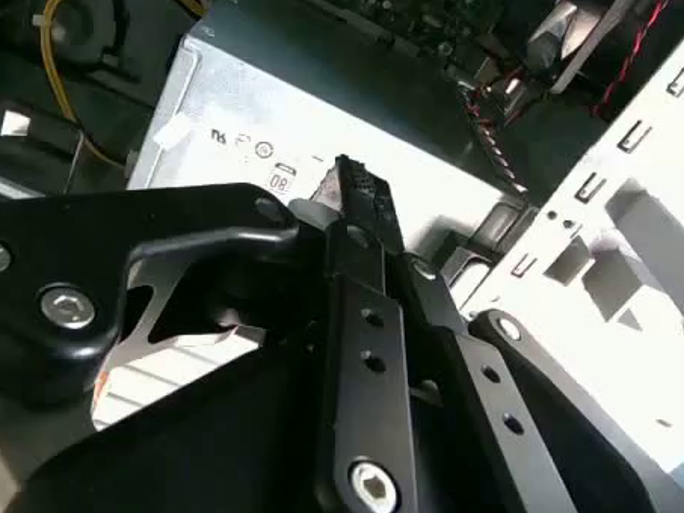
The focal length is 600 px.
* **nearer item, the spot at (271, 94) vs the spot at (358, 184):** The spot at (358, 184).
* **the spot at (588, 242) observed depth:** 41.7 centimetres.
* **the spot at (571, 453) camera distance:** 10.3 centimetres.
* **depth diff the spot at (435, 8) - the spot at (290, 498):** 25.0 centimetres.
